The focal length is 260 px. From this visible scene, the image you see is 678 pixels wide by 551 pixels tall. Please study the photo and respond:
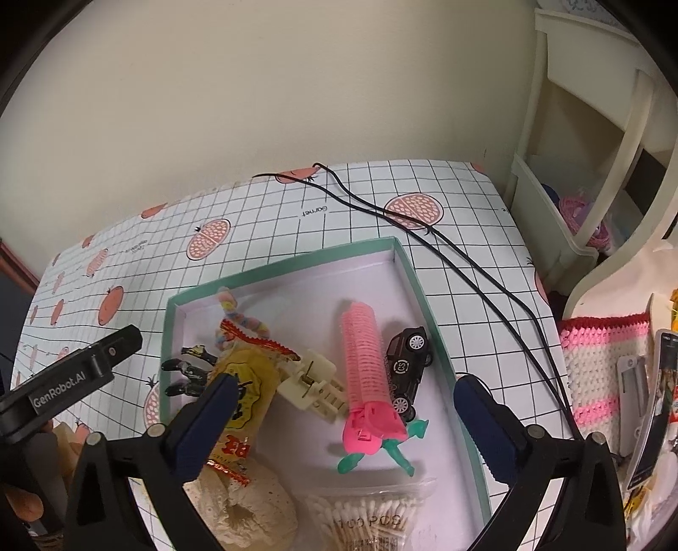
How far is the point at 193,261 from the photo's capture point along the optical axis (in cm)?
28.5

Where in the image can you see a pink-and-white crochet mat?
[602, 365]

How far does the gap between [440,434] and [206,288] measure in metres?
0.236

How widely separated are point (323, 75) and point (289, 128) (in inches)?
4.01

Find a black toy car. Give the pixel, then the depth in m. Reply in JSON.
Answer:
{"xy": [407, 365], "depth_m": 0.161}

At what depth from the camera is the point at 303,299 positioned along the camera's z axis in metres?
0.232

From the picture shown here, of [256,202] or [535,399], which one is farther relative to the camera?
[256,202]

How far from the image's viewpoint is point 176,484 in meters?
0.043

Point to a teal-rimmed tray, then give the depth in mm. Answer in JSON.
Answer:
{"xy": [424, 307], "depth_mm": 188}

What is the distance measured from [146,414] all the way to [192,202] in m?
0.325

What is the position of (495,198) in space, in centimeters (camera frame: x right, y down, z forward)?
(19.4, -12.8, 27.6)

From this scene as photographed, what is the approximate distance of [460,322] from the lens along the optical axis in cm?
20.5

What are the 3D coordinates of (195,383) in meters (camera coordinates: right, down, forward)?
(-0.116, 0.067, 0.176)

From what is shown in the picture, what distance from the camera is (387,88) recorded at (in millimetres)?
274

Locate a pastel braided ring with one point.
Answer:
[229, 305]

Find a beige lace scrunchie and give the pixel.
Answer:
(242, 509)

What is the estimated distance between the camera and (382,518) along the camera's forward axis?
0.382 feet

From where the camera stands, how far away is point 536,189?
0.901 ft

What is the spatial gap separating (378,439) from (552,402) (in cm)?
15.7

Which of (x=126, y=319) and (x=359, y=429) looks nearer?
(x=359, y=429)

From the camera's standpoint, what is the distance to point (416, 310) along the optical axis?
8.07 inches

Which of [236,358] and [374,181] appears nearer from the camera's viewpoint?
[236,358]

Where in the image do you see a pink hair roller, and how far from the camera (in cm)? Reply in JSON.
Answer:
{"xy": [365, 360], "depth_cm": 15.7}
